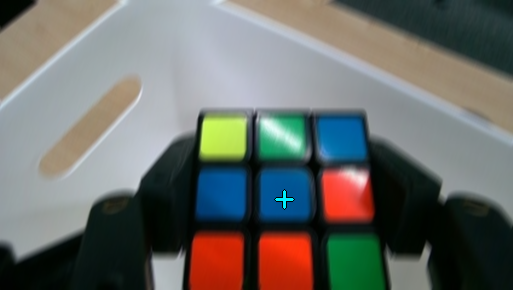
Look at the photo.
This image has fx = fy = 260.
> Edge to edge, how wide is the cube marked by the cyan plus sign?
Approx. 1.7cm
